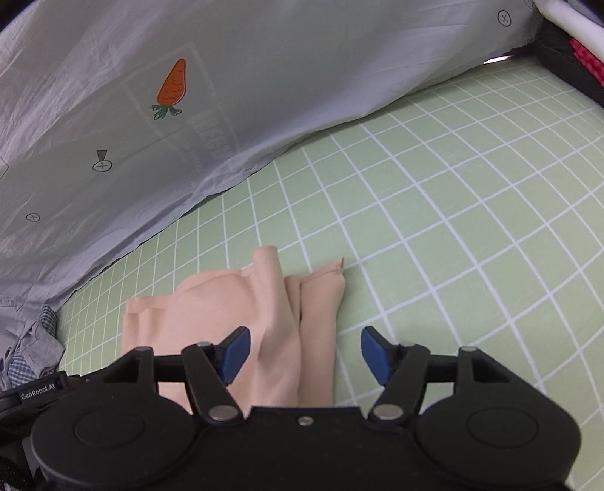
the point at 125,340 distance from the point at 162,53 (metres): 0.281
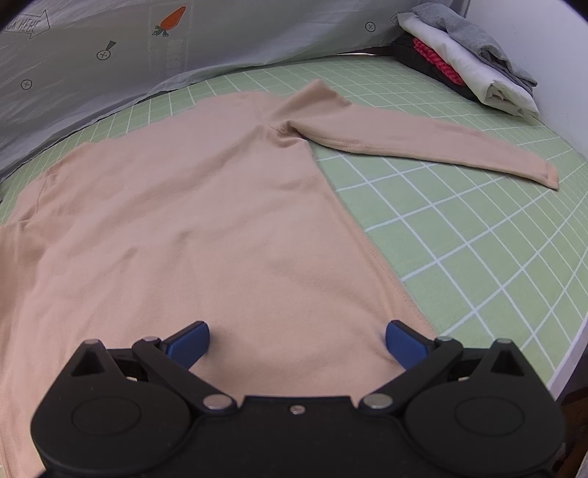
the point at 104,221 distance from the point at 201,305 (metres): 0.139
